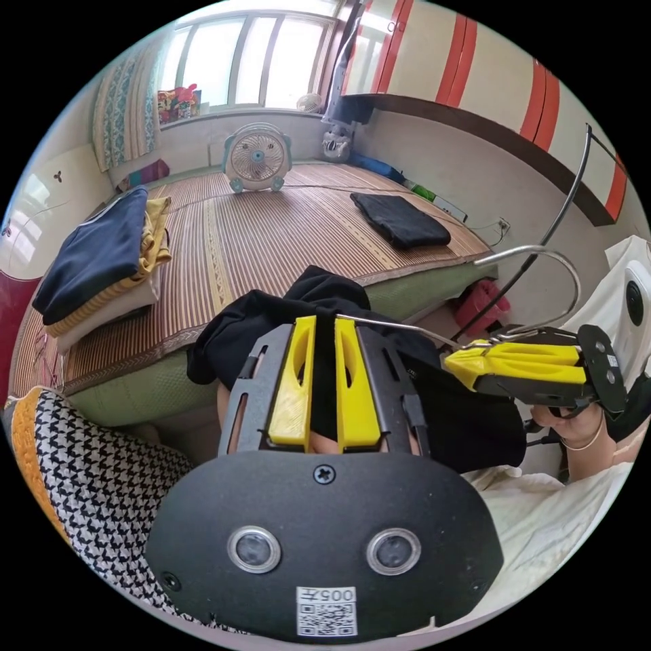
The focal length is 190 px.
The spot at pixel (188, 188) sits 729 mm from the camera.
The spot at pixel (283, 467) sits 48 mm from the camera.
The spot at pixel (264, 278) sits 411 mm from the camera.
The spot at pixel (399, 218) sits 620 mm from the camera.
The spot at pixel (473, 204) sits 956 mm from the camera.
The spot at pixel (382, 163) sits 1274 mm from the camera.
